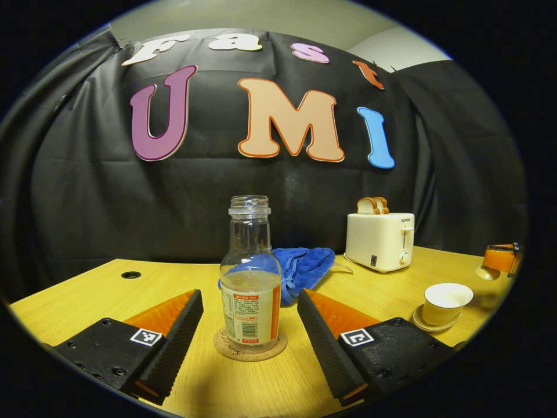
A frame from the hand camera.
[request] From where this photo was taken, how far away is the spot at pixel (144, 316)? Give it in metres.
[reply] It's about 0.075 m away.
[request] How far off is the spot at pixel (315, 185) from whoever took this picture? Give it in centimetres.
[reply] 53.4 cm from the camera.
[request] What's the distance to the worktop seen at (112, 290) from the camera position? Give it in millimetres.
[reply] Maybe 216 mm.
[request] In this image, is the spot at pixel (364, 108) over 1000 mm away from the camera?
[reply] no
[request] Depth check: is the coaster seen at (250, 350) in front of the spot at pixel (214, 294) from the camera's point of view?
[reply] yes
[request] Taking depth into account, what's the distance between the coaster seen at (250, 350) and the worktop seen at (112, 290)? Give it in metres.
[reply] Roughly 0.301 m in a straight line.
